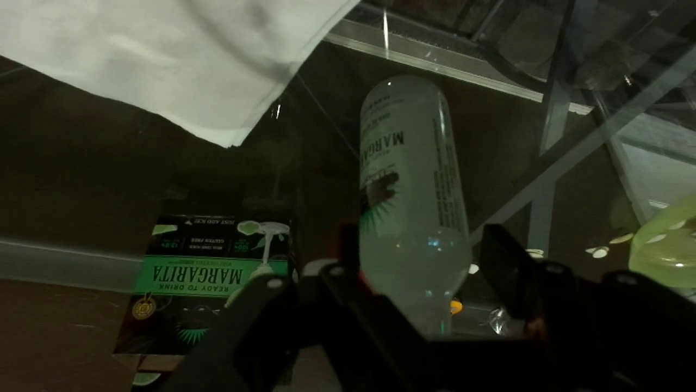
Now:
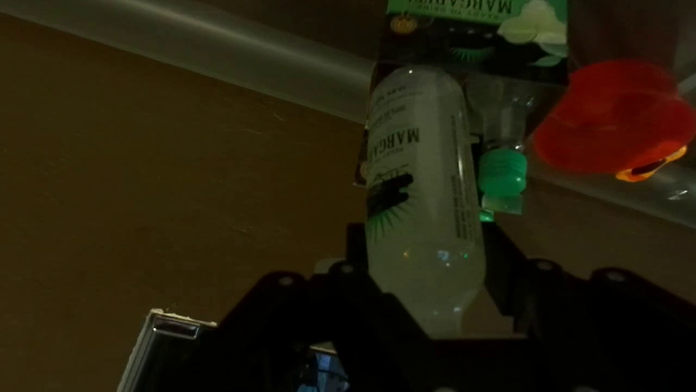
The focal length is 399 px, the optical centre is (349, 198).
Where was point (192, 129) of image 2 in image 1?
[12, 337]
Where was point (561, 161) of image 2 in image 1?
hidden
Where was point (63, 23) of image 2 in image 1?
out of view
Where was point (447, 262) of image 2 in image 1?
moved
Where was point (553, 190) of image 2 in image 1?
hidden
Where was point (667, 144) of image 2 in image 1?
hidden
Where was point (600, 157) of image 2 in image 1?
hidden
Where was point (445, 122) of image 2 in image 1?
moved
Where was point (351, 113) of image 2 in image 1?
hidden
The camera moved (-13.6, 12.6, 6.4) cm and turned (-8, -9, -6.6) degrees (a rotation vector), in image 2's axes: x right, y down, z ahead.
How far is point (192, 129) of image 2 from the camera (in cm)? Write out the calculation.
Match in image 1: (12, 337)
Lens distortion: small
Without the rotation = (12, 337) rotated by (8, 9, 6.6) degrees = (107, 235)
Shift in y = 235 - 129 = 106 px
Pixels from centre = 235 - 198 = 37 px
Depth = (focal length * move down - pixels from centre * move ahead) / shift = (399 * 12.6 - 37 * 6.4) / 106 = (5027.4 - 236.8) / 106 = 4790.6 / 106 = 45.2 cm
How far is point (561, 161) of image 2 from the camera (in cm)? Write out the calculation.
Match in image 1: hidden, so can't triangulate
Depth: about 39.2 cm
